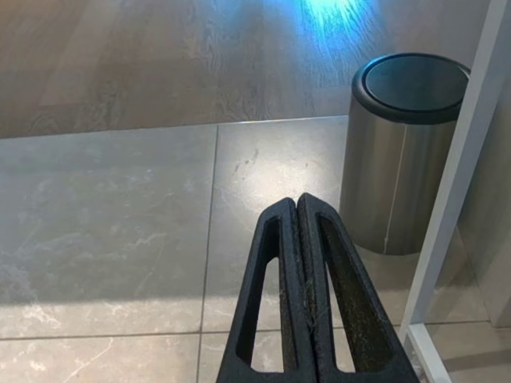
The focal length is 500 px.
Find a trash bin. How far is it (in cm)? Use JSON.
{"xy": [409, 86], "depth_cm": 78.9}
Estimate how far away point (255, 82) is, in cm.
135.0
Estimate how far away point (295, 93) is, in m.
1.31
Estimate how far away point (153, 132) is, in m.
1.24
